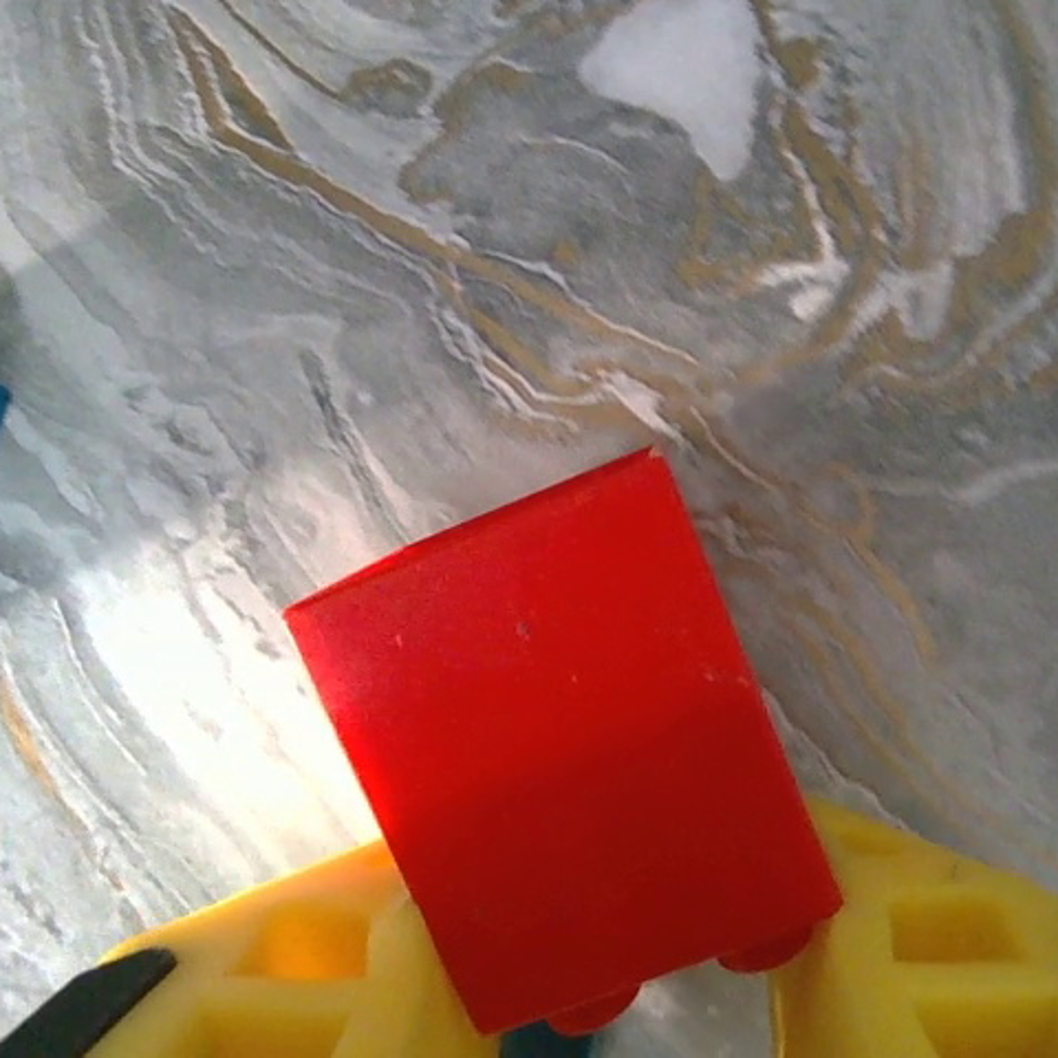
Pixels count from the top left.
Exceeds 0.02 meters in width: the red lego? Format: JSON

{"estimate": true}

